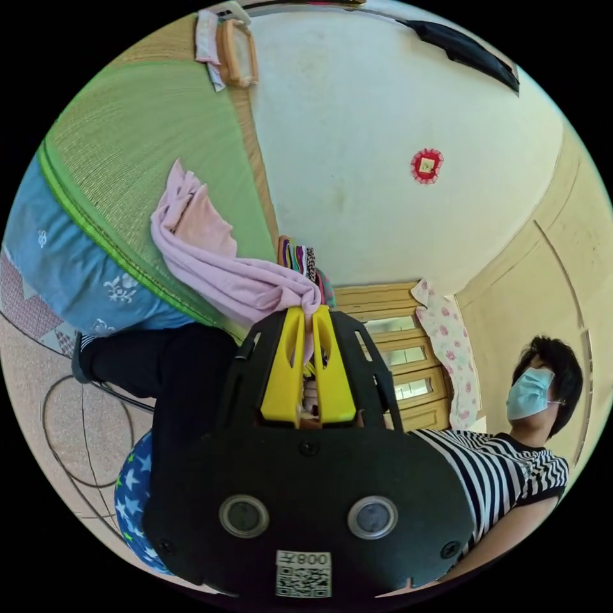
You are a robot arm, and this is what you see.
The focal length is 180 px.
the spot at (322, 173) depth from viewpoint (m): 1.03
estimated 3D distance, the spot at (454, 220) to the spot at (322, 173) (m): 1.40
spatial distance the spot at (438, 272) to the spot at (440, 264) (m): 0.22
